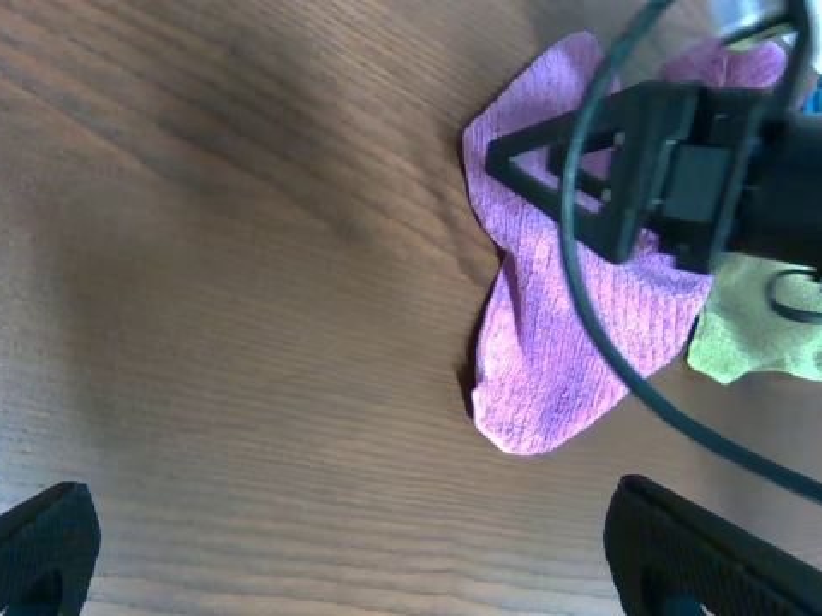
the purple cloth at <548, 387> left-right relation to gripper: Right.
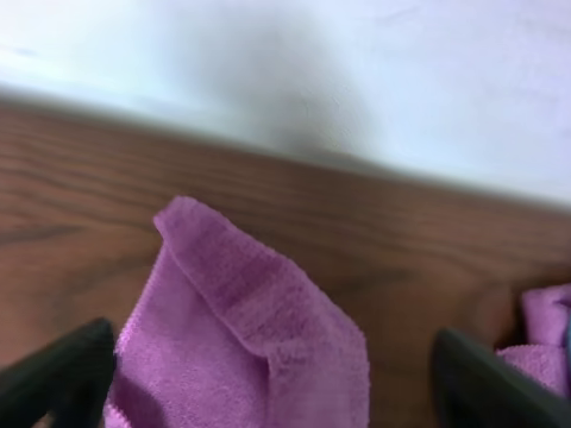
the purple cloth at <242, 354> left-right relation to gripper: Left.
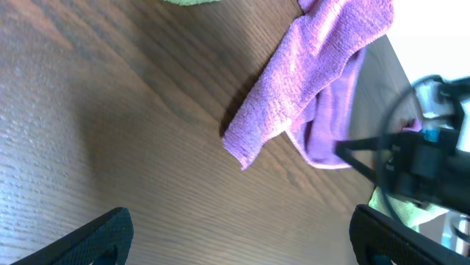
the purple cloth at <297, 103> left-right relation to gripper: Right.
